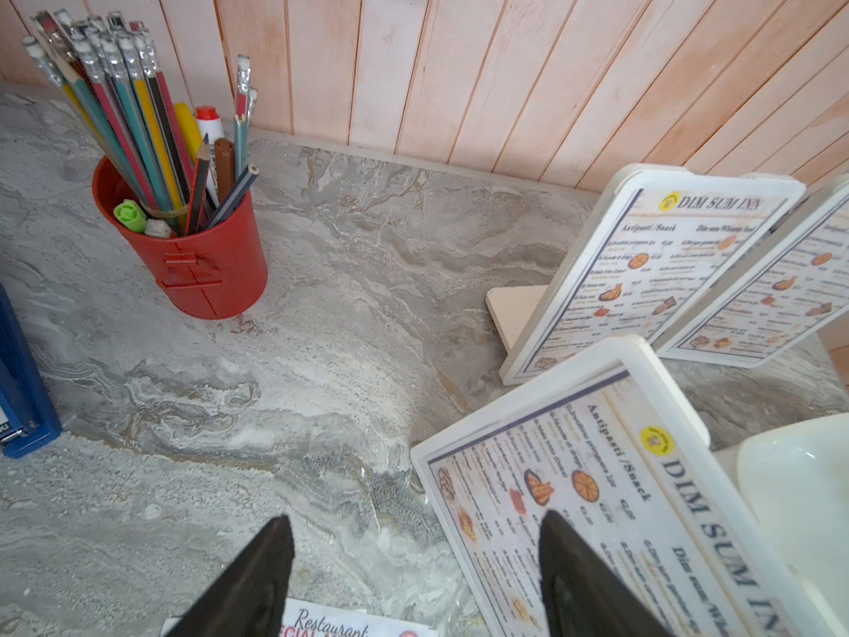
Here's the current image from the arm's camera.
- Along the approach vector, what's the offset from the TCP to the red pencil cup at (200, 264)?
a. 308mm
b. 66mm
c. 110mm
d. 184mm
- d
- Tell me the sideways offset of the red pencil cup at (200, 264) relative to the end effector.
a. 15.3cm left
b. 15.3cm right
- a
